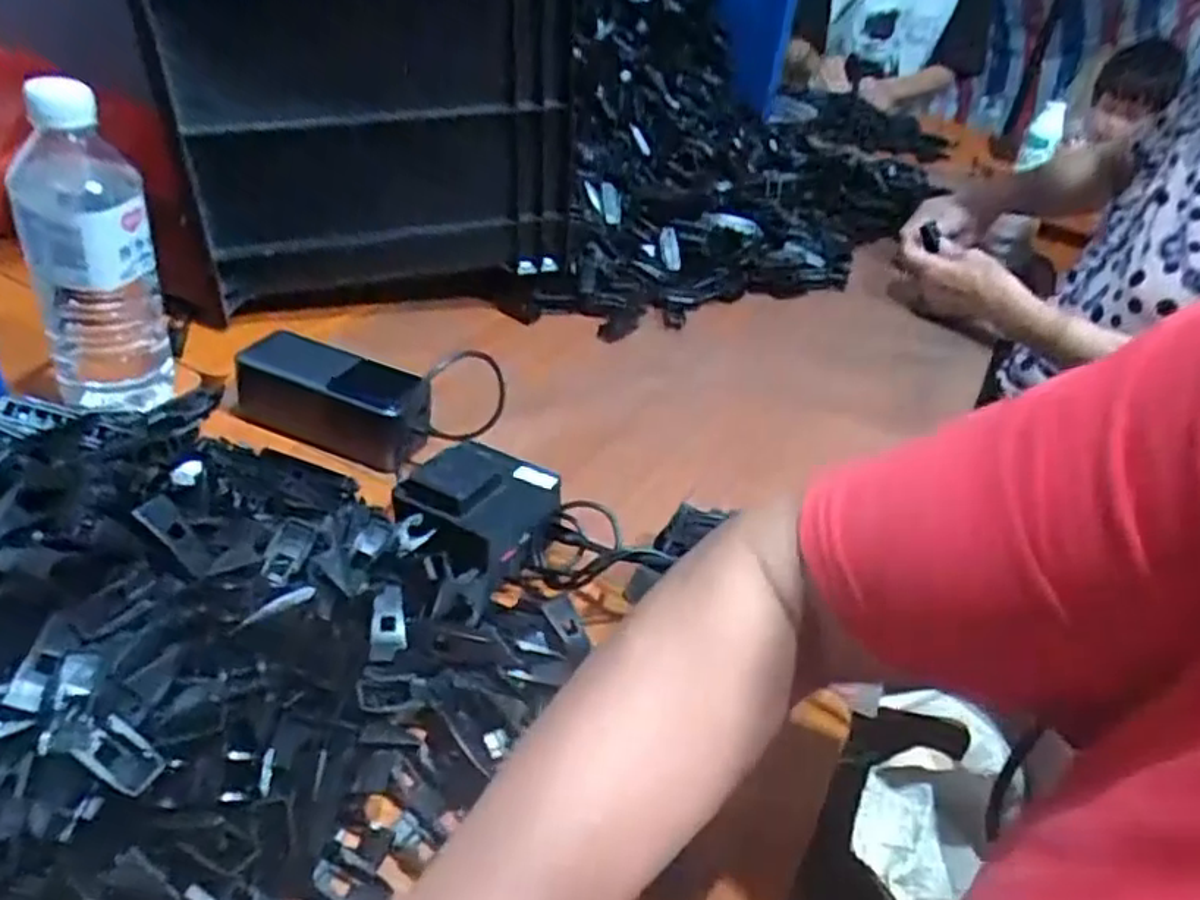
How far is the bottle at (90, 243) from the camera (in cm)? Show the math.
Edge pixels: (56, 76), (116, 411)
Physical size ≈ 22.1 cm
Size in pixels = √((116 - 56)² + (411 - 76)²) = 340 px
Focal length ≈ 830 px
Depth = focal length × physical size / size in pixels = 830 × 22.1 / 340 = 54.0 cm
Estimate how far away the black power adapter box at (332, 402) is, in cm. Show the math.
Edge pixels: (235, 371), (425, 436)
Physical size ≈ 13.9 cm
Size in pixels = √((425 - 235)² + (436 - 371)²) = 201 px
Depth = focal length × physical size / size in pixels = 830 × 13.9 / 201 = 57.4 cm
